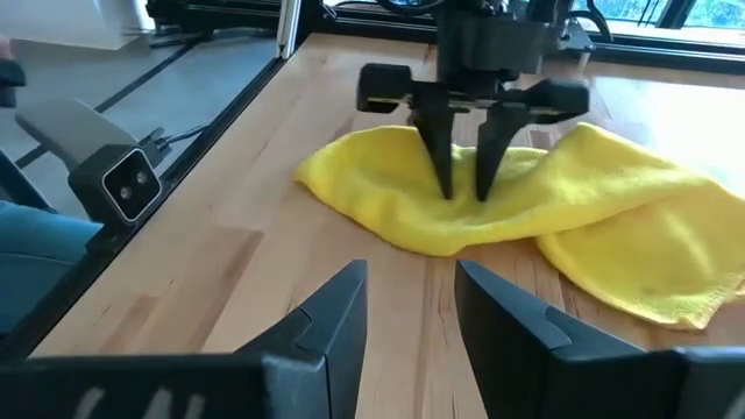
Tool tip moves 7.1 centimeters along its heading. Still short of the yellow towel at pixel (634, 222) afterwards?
Yes
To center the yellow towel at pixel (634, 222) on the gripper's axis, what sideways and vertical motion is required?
18.2 centimeters to the right and 5.1 centimeters down
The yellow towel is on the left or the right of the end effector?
Right
